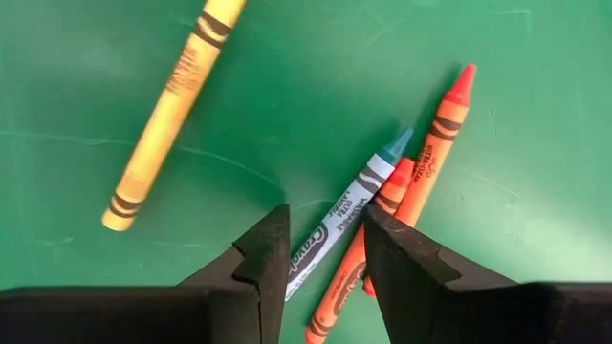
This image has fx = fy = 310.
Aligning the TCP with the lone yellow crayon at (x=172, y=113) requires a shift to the left.
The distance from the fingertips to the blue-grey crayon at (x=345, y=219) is 0.006 m.
